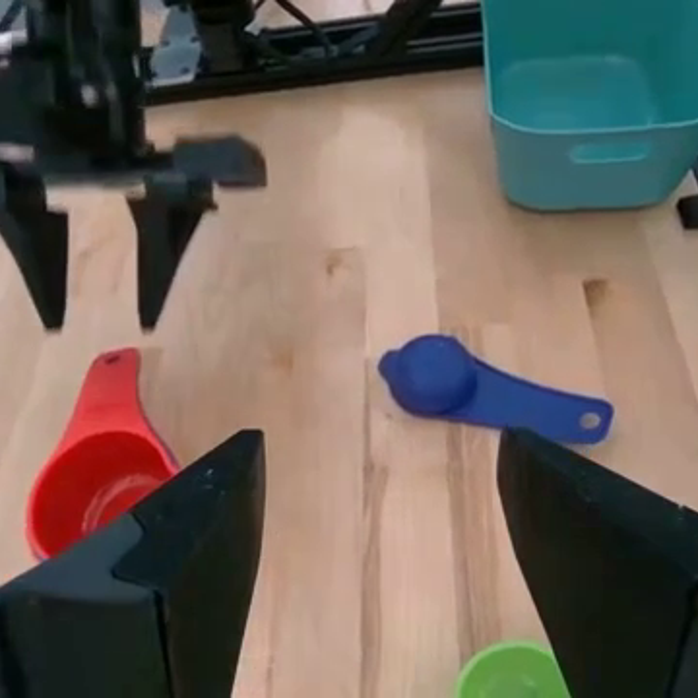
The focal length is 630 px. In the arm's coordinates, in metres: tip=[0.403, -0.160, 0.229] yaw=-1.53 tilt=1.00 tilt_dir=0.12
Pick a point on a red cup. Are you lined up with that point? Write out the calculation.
Red cup: at (109, 466)
Spot straight below the gripper: (412, 689)
Offset right in the picture ≈ -0.157 m
Offset up in the picture ≈ 0.108 m
Picture right, in the arm's axes = (cos(yaw), sin(yaw)) = (cos(-1.53), sin(-1.53)) = (0.041, -0.999)
Picture up, in the arm's axes = (-sin(yaw), cos(yaw)) = (0.999, 0.041)
Move = offset right × picture right + offset up × picture up = -0.157 × (0.041, -0.999) + 0.108 × (0.999, 0.041) = (0.101, 0.161) m
New position = tip + move = (0.403, -0.160) + (0.101, 0.161) = (0.504, 0.001) m
Distance to move = √(0.101² + 0.161²) = 0.190 m
Lined up (within 0.02 m)? 0.190 ≥ 0.02, so no
